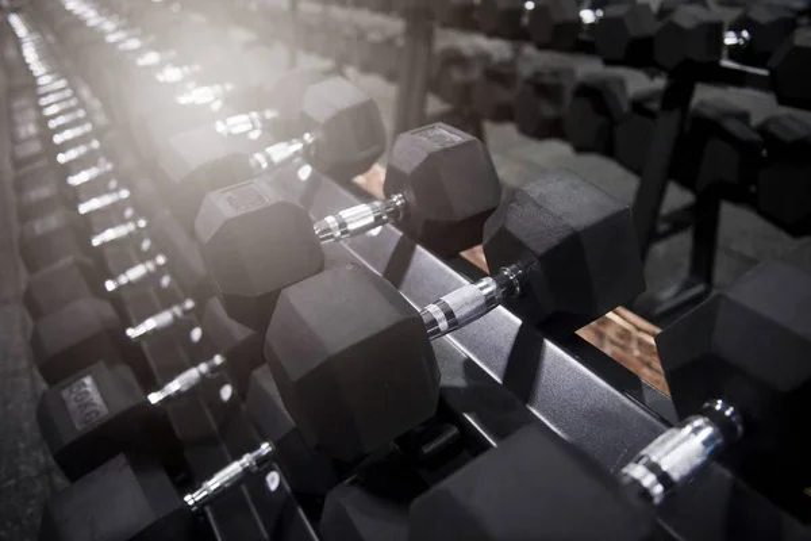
Report the depth value at the hexagonal dumbbell head near (350, 361). No need to be exact. Write numbers in words.
Sixty-three centimetres

Report the depth value at pixel (772, 444). No need to be exact. Write numbers in words.
Fifty-nine centimetres

Report the depth value at pixel (385, 396). No need to be exact. Write numbers in words.
Sixty-five centimetres

Report the depth value at pixel (293, 253). No need to be exact. Write numbers in words.
Eighty-three centimetres

Report the depth value at pixel (556, 245). No need to be exact. Write numbers in words.
Seventy-four centimetres

